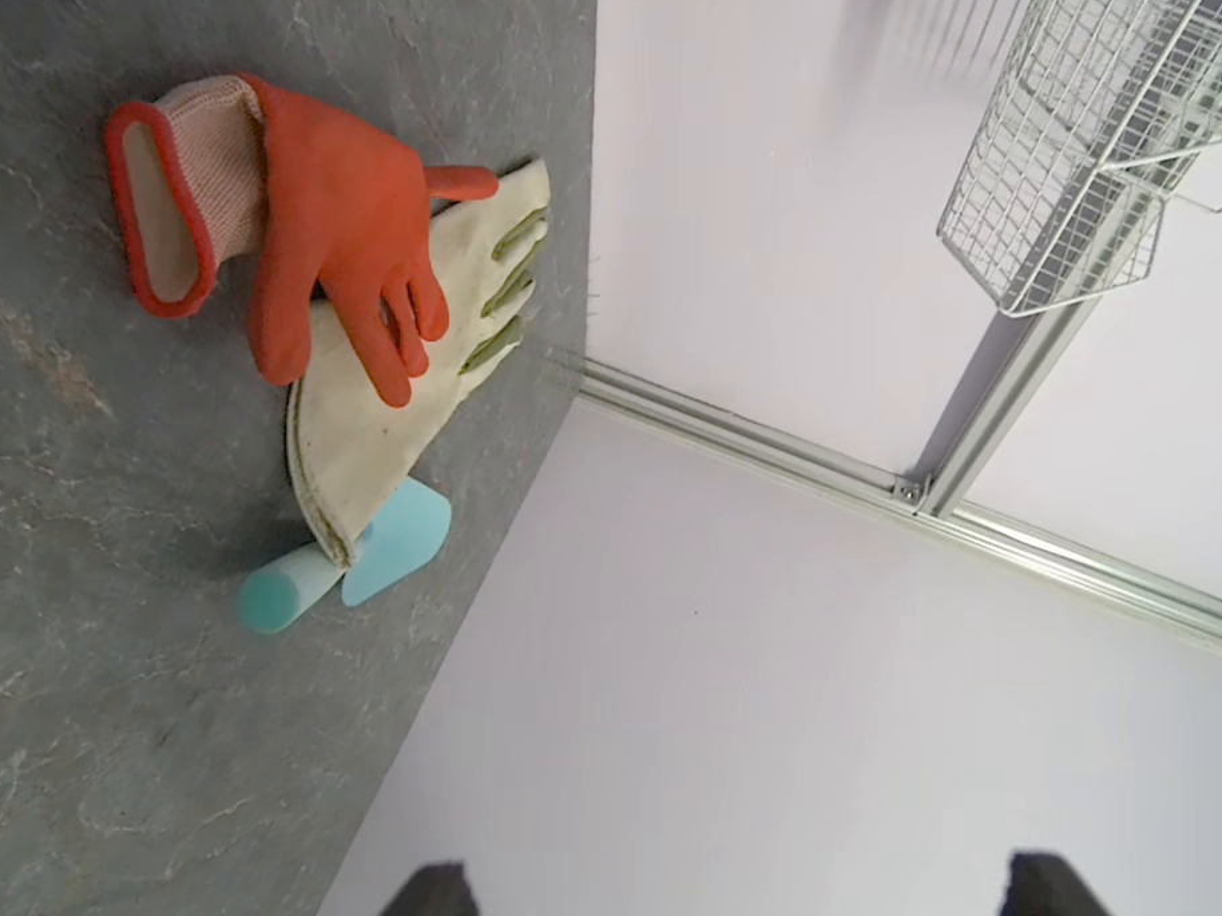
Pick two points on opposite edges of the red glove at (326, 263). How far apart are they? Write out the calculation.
True size ~ 9.5 cm
Edges: (284, 384), (374, 128)
Apparent size = sqrt((374 - 284)**2 + (384 - 128)**2) = 271 px
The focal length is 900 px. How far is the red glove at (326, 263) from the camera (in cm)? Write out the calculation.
Depth = focal length * true size / apparent size = 900 * 9.5 / 271 = 31.5 cm
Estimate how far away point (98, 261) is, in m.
0.260
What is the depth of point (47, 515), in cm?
27.3
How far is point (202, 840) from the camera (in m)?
0.437
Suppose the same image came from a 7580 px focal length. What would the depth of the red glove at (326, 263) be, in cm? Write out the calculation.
Depth = focal length * true size / apparent size = 7580 * 9.5 / 271 = 265.7 cm
